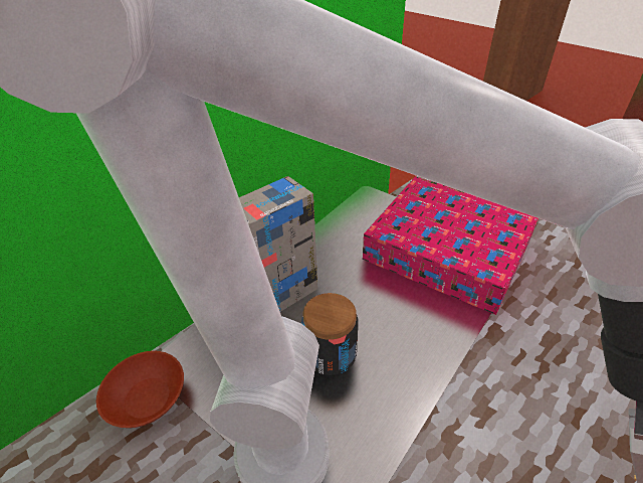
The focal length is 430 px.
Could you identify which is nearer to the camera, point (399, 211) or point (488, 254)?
point (488, 254)

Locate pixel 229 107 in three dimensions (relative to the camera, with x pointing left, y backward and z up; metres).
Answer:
(0.050, -0.236, 0.073)

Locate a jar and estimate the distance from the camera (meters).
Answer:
[333, 331], 0.578 meters

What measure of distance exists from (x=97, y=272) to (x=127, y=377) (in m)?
0.406

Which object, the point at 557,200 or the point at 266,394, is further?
the point at 266,394

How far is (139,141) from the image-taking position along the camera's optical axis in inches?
9.12

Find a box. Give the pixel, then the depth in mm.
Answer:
[450,242], 760 mm

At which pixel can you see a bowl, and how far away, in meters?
(140, 389), 0.627 meters

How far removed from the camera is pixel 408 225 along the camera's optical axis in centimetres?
79.7

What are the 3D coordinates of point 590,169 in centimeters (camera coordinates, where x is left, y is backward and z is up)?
(-17.1, -27.5, 4.6)

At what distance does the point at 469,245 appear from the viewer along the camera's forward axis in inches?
29.64

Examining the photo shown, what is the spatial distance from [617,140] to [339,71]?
23.1 cm

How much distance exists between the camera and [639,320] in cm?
34.1

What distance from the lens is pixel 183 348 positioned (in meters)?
0.684

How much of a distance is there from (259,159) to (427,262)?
0.586 metres

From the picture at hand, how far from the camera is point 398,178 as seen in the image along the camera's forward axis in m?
2.527

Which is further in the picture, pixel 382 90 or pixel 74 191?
pixel 74 191

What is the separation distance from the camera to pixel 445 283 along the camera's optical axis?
29.14 inches

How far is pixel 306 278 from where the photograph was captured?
73.4 cm

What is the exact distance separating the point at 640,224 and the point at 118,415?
62.7 cm
